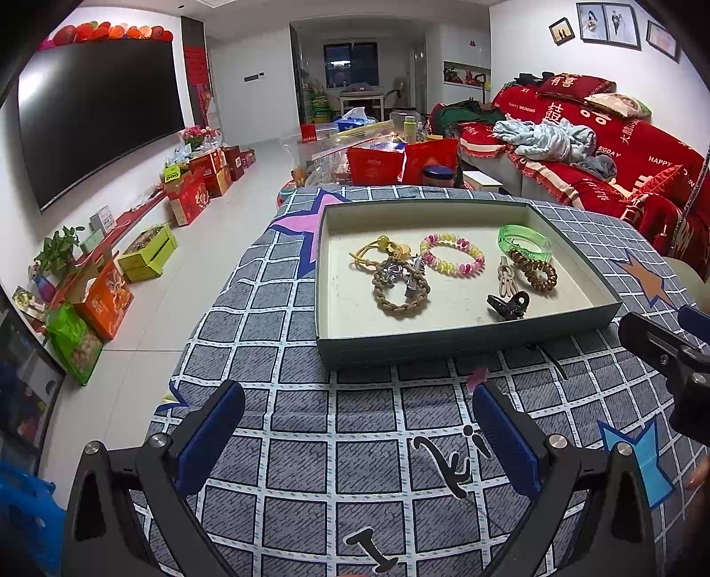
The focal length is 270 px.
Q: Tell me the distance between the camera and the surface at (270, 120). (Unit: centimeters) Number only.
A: 363.5
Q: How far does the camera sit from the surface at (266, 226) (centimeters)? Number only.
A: 160.6
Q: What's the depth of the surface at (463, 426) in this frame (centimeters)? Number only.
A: 15.5
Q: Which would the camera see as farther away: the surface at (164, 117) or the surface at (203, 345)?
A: surface at (164, 117)
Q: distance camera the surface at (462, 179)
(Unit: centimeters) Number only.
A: 90.8
